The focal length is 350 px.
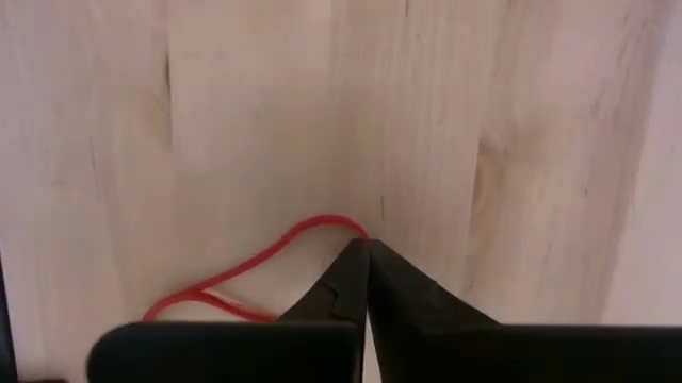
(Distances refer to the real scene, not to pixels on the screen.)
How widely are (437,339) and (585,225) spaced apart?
0.079m

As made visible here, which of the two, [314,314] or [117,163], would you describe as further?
[117,163]

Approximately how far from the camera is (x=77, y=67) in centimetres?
9.4

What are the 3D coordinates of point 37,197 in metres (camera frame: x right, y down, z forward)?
(-0.088, 0.001, 0.101)

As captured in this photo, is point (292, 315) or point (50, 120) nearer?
point (292, 315)

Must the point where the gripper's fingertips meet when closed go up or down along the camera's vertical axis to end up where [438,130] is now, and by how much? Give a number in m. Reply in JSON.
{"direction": "up", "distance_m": 0.037}

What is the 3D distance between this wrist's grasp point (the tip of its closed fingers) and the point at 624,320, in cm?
8.5

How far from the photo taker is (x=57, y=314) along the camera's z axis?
10.8 cm

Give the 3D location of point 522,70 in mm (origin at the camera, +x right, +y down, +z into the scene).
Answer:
(51, -34, 95)

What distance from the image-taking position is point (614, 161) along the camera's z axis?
100 mm

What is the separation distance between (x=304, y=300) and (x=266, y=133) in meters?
0.051

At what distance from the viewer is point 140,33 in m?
0.092

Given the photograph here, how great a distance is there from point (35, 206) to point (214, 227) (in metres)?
0.053

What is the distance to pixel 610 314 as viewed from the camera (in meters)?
0.109

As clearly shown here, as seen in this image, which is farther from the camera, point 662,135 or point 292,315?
point 662,135

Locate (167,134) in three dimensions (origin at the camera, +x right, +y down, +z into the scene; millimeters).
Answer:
(-48, -17, 97)

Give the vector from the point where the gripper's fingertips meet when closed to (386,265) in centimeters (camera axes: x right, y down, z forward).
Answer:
(0.1, -0.1, -2.4)

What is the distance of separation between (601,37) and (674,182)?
0.159 feet

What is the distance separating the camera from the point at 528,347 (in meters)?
0.034

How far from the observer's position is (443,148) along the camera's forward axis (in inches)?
3.89

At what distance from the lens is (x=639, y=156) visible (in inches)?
3.92

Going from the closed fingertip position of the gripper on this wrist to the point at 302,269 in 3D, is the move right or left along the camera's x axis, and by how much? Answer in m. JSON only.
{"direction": "left", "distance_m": 0.022}

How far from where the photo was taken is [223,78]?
3.72 inches

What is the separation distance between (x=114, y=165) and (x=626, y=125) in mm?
148

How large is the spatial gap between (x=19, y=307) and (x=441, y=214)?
0.442ft
